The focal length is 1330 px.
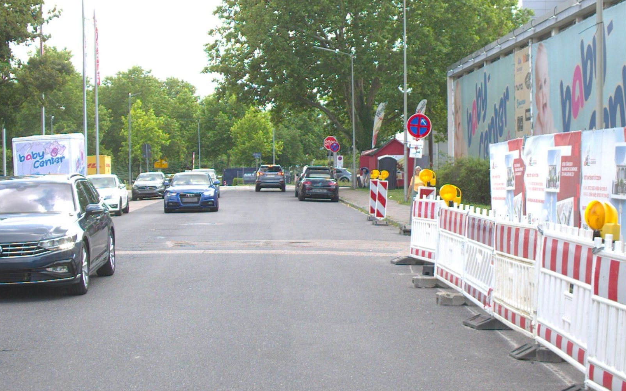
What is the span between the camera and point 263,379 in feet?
32.1

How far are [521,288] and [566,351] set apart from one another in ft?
6.21

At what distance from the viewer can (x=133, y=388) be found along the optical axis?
9.22 metres

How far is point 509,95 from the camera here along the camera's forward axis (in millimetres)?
63004

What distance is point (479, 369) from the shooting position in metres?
10.6

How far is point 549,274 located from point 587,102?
3745 centimetres

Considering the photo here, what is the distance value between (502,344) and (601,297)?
331cm

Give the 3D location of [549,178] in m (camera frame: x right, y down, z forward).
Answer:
(3.47, -0.25, 19.54)

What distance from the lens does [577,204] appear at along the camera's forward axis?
58.1ft

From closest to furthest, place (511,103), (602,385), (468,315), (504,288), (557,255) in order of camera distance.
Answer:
(602,385), (557,255), (504,288), (468,315), (511,103)

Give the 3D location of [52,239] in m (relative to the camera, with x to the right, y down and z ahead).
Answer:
(-3.04, 0.51, 15.52)

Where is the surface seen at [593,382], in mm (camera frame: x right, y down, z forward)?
(2113, 1395, 10054)

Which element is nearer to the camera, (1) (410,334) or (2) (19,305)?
(1) (410,334)

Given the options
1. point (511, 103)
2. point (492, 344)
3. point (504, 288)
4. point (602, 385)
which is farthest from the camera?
point (511, 103)

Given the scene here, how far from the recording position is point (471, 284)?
15.5 m

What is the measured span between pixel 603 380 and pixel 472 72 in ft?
217

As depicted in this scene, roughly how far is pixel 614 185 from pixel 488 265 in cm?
239

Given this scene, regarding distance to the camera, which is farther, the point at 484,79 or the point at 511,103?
the point at 484,79

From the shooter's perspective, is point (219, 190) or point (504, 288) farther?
point (219, 190)

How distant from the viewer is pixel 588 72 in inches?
1865

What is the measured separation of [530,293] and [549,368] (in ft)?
3.53

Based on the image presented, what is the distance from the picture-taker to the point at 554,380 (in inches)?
399

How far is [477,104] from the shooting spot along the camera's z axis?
240ft
